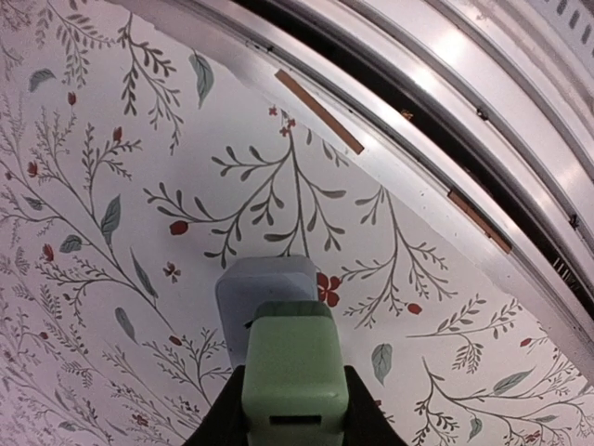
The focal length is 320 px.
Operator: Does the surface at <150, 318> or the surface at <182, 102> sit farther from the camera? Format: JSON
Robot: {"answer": "surface at <150, 318>"}
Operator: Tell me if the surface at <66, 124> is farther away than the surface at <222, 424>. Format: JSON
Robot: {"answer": true}
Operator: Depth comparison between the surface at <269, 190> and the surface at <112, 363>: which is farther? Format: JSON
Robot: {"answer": "surface at <112, 363>"}
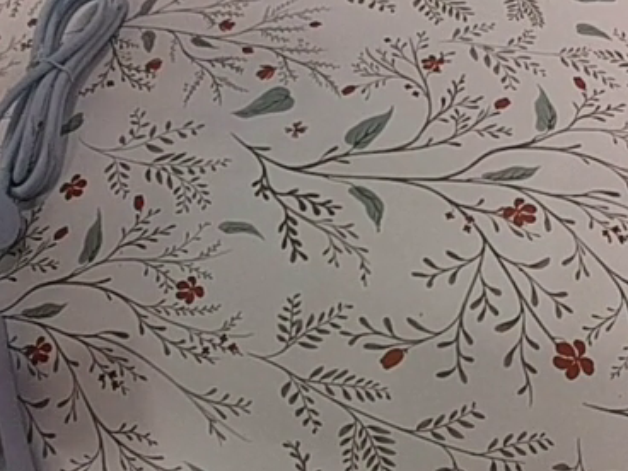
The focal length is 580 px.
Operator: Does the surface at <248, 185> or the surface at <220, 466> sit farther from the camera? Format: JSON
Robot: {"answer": "surface at <248, 185>"}
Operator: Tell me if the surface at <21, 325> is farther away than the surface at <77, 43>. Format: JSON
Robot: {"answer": false}
